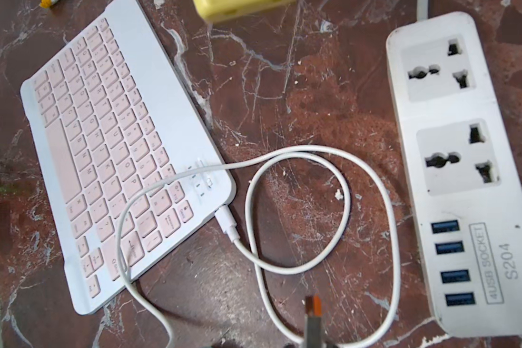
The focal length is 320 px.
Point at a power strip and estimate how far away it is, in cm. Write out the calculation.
Position in the image: (488, 290)
Edge pixels: (414, 23), (500, 335)
Apparent size = sqrt((500 - 414)^2 + (335 - 23)^2) = 324 px
Actual size: about 15.7 cm
Distance from the camera = focal length * actual size / apparent size = 320 * 15.7 / 324 = 15.5 cm
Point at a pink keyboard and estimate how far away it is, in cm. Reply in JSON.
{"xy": [108, 108], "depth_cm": 28.4}
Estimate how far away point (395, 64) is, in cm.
18.6
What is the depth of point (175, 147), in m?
0.250
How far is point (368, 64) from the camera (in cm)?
22.5
